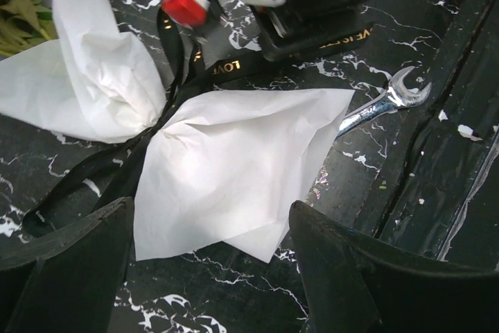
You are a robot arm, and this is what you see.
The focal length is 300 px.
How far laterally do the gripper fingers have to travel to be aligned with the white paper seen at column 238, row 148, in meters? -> 0.026 m right, more or less.
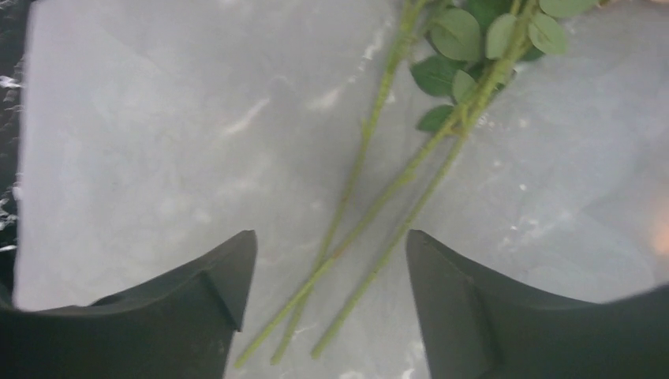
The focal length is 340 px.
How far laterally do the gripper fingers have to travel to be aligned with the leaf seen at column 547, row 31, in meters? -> 0.143 m right, more or less.
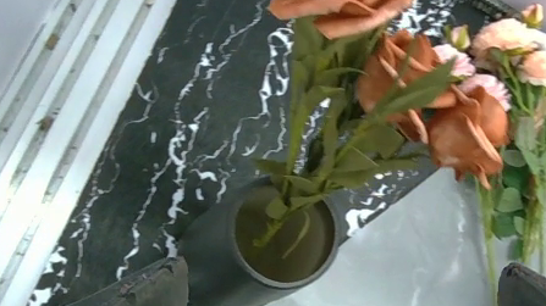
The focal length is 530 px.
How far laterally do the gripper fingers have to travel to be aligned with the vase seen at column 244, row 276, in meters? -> 0.060 m left, more or less.
